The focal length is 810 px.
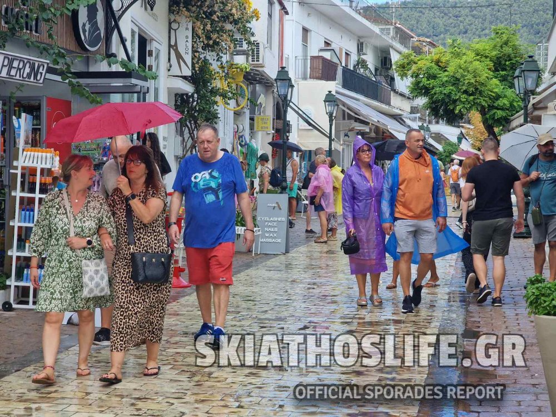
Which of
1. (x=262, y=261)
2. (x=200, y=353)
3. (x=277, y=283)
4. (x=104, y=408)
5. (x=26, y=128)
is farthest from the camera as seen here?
(x=262, y=261)

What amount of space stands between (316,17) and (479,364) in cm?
2969

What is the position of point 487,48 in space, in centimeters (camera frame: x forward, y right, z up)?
(2870, 739, 564)

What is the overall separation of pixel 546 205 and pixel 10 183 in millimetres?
6273

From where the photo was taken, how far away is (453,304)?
30.9 feet

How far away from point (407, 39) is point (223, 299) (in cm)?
5151

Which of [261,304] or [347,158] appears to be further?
[347,158]

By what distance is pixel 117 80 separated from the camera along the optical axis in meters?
9.57

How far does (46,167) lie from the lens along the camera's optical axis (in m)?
8.59

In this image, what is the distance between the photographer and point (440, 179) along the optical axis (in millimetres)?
9148

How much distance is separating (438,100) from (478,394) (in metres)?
23.4

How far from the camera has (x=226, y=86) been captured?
1967cm

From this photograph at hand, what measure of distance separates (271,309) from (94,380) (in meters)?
3.29

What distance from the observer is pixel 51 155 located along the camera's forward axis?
8.56 m

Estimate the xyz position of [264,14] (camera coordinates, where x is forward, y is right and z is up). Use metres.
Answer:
(24.58, -0.39, 5.85)

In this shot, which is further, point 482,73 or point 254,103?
point 482,73

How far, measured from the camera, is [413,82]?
3036 cm

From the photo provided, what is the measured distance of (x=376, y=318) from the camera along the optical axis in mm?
8500

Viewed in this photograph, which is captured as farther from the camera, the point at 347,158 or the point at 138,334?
the point at 347,158

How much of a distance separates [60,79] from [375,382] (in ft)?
19.0

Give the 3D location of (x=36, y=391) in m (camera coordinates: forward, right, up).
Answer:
(5.70, -1.69, -1.28)

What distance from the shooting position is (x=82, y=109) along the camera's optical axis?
10953 mm

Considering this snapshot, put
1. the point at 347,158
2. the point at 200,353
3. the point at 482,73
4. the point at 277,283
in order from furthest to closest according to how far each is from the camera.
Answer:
1. the point at 347,158
2. the point at 482,73
3. the point at 277,283
4. the point at 200,353
